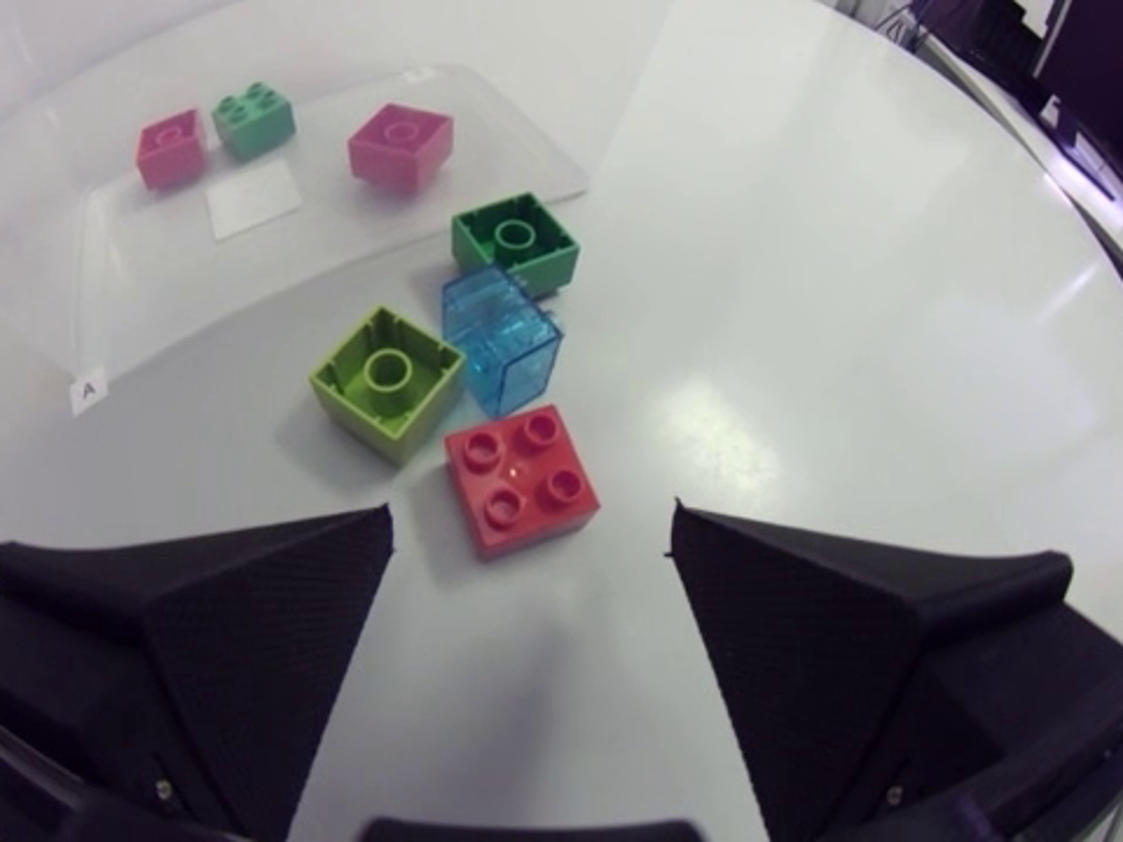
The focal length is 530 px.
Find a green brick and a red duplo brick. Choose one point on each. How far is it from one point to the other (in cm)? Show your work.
Green brick: pixel (508, 235), depth ~ 17.7 cm
Red duplo brick: pixel (522, 487), depth ~ 13.1 cm
Difference in the image plane ~ 7.7 cm
Depth difference = 17.7 - 13.1 = 4.6 cm
Distance = sqrt(difference in the image plane**2 + depth difference**2) = sqrt(7.7**2 + 4.6**2) = 9.0 cm
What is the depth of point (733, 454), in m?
0.164
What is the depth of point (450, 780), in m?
0.107
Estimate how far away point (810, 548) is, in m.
0.063
